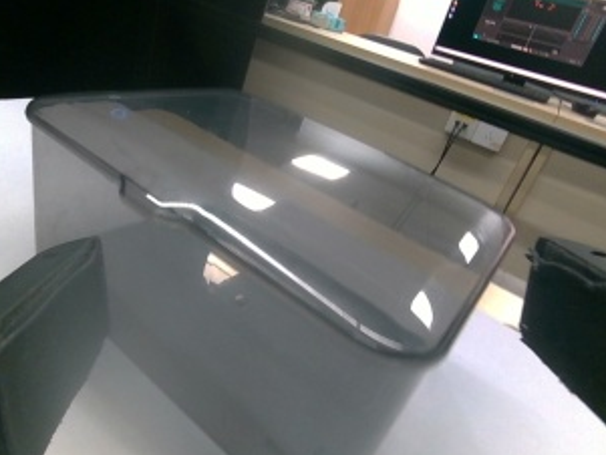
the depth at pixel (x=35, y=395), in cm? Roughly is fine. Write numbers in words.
six centimetres

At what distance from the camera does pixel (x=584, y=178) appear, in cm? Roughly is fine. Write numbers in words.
one hundred twenty-six centimetres

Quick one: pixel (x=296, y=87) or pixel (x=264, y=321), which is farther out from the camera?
pixel (x=296, y=87)

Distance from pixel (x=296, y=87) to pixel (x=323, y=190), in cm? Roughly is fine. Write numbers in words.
one hundred forty-seven centimetres

